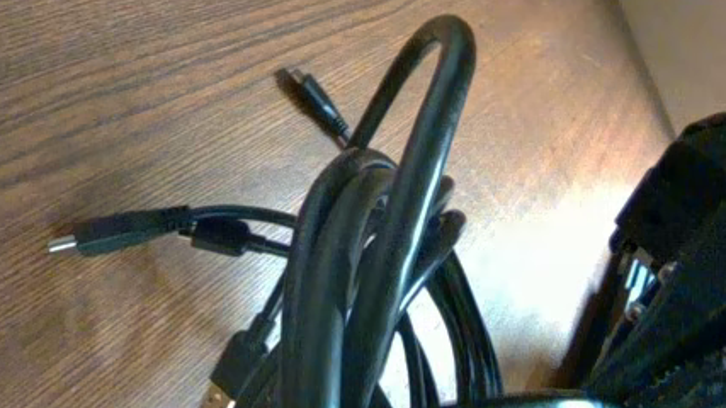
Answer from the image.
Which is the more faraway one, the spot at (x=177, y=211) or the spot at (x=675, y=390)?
The spot at (x=177, y=211).
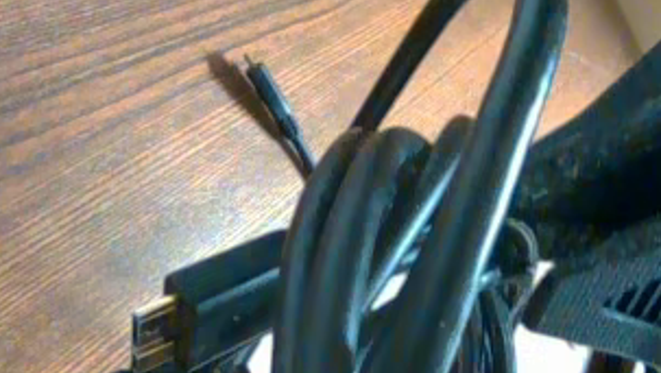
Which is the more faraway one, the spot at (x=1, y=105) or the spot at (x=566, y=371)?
The spot at (x=566, y=371).
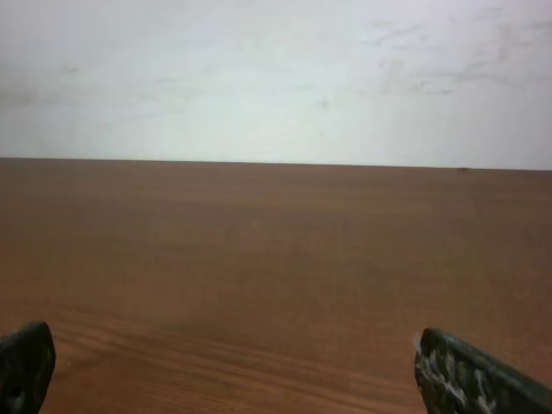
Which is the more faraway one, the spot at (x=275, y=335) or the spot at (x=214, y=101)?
The spot at (x=214, y=101).
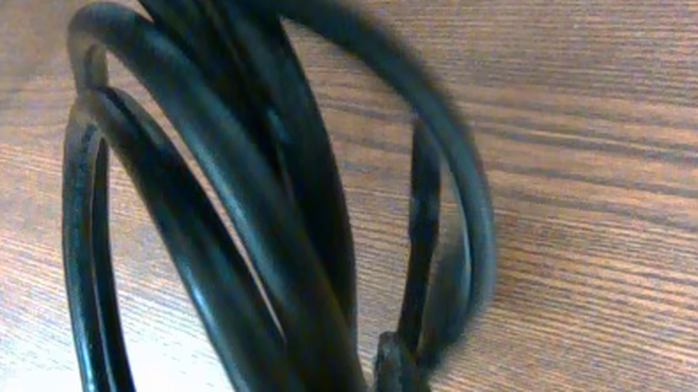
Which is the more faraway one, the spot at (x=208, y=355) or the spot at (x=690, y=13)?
The spot at (x=208, y=355).
